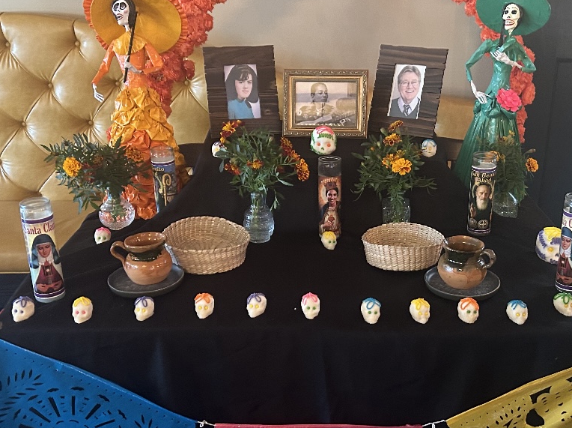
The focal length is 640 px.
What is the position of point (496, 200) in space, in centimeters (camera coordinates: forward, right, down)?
(166, 56, -4)

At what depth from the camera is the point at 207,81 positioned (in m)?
1.89

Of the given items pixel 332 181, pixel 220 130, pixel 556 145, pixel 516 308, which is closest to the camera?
pixel 516 308

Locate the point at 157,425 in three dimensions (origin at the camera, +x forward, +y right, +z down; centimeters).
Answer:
(125, -25, 41)

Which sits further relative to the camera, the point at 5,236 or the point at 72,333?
the point at 5,236

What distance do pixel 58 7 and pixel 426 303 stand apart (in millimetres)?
1889

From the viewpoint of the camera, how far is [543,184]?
2.24 m

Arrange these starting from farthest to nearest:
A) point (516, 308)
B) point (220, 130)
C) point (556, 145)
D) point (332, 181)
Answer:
point (556, 145) → point (220, 130) → point (332, 181) → point (516, 308)

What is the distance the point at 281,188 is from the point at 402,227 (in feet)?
1.07

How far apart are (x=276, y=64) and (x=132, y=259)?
133cm

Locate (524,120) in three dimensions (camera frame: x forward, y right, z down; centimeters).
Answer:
(191, 72, -28)

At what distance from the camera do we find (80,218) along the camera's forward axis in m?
2.19

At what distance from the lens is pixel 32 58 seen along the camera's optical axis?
7.72ft

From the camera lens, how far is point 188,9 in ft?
6.53

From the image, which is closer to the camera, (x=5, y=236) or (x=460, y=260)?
(x=460, y=260)

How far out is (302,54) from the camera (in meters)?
2.42

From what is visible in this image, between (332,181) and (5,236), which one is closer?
(332,181)

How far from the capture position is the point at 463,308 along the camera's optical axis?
3.96 feet

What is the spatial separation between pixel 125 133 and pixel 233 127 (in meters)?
0.33

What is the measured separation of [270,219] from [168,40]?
0.64 m

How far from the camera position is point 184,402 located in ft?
4.20

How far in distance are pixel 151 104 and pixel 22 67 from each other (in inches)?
32.3

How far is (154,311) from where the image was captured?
1.29 meters
